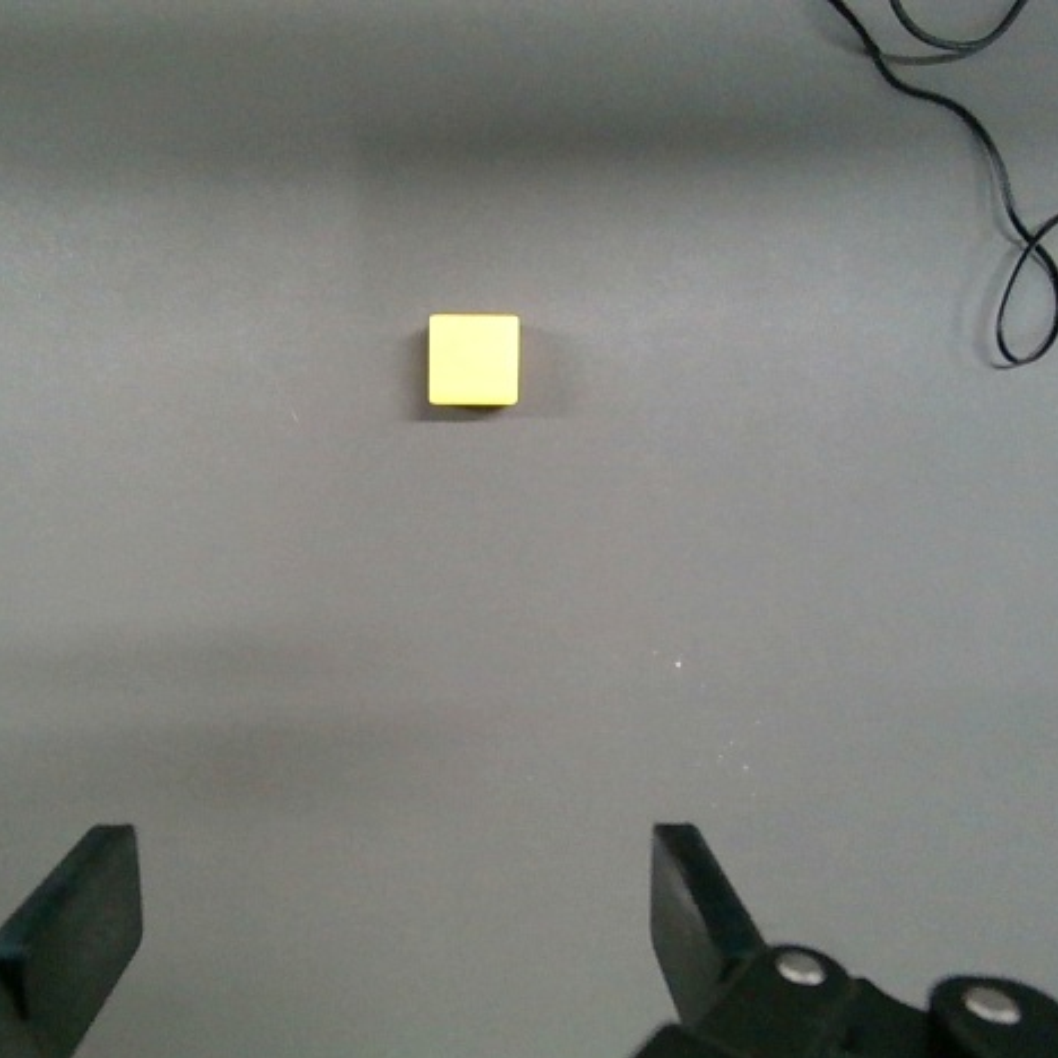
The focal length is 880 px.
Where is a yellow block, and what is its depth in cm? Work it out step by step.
Pixel: (471, 344)
Edge pixels: (474, 315), (474, 405)
Apparent span = 405 − 315 = 90 px
Physical span ≈ 5.0 cm
Depth = focal length × physical span / apparent span = 880 × 5.0 / 90 = 48.9 cm
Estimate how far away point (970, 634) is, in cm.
56.0
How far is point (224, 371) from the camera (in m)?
0.547
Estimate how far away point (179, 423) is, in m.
0.554
